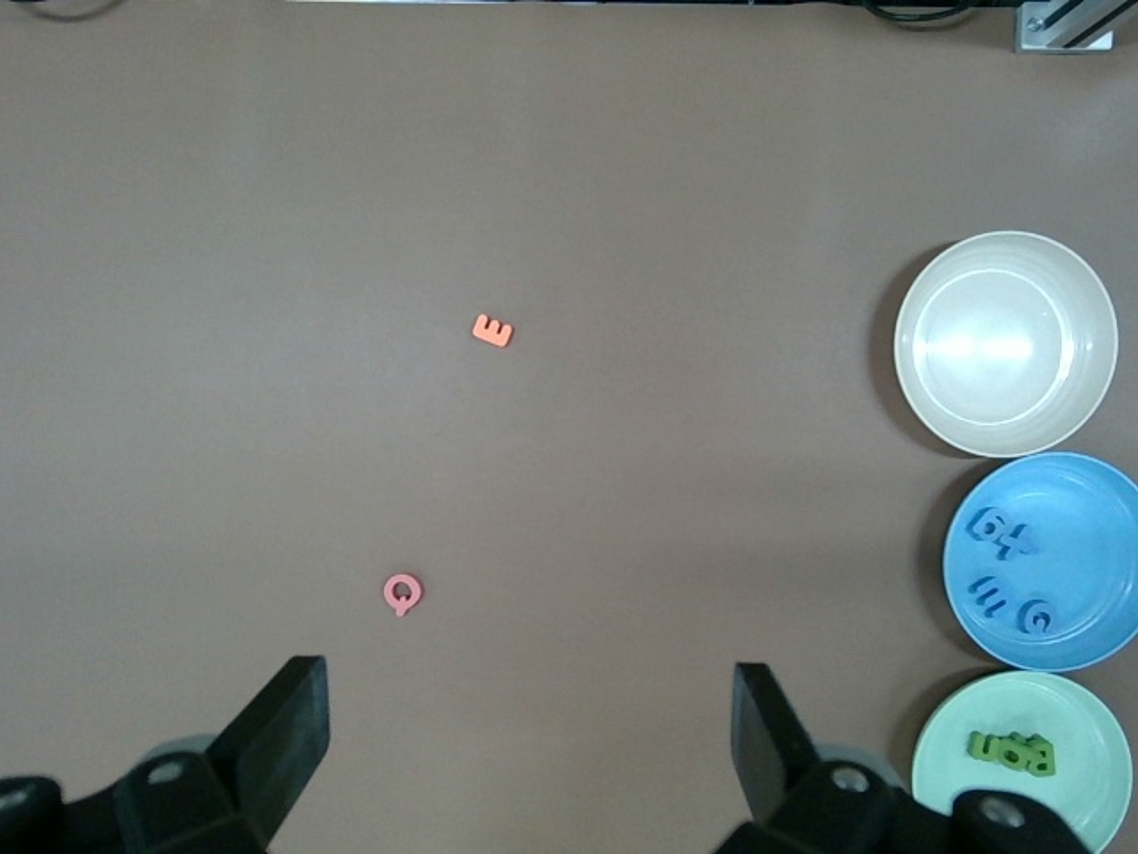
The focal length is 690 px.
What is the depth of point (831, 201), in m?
0.620
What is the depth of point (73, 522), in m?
0.628
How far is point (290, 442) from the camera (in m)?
0.626
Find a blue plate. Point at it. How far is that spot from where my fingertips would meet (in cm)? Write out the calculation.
Where the fingertips would meet: at (531, 695), depth ≈ 16.4 cm
Blue plate: at (1041, 547), depth ≈ 62.7 cm
Ahead = object depth - fingertip depth = 62.7 - 16.4 = 46.3 cm
Right of the fingertips ≈ 43.8 cm
Down from the fingertips ≈ 4.1 cm
Total distance = √(ahead² + right² + down²) = √(46.3² + 43.8² + 4.1²) = 63.9 cm
